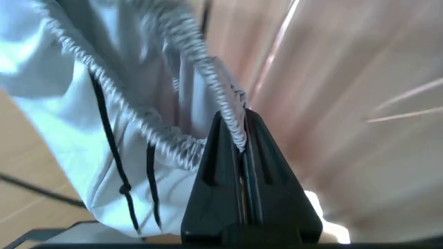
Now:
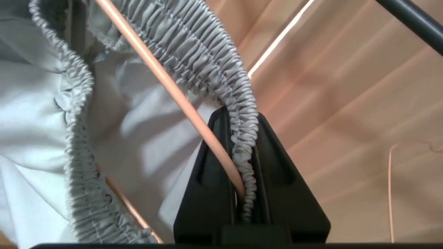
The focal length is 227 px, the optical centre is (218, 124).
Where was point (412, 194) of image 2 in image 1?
out of view
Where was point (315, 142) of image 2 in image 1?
[379, 63]
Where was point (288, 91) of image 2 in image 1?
[333, 12]
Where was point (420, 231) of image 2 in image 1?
out of view
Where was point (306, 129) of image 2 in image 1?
[365, 50]
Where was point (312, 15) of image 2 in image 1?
out of view
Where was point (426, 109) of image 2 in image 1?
out of view
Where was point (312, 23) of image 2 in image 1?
out of view
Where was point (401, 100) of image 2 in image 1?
out of view
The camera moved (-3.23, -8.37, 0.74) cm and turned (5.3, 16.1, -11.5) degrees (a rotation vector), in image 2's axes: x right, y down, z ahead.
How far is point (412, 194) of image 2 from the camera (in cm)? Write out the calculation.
Match in image 1: out of view, so can't triangulate
Depth by eye ≈ 56.3 cm
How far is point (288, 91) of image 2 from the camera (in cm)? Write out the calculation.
Match in image 1: (333, 12)
Lens distortion: small
Without the rotation = (333, 12) rotated by (-5.3, -16.1, 11.5) degrees = (274, 62)
Disparity in y = 62 − 91 = -29 px
Pixels from centre = 62 − 124 = -62 px
Depth = (focal length × move down − pixels from centre × move ahead) / disparity = (227 × (-8.37) − (-62) × 0.74) / (-29) = (-1899.99 − (-45.88)) / (-29) = -1854.11 / (-29) = 63.9 cm
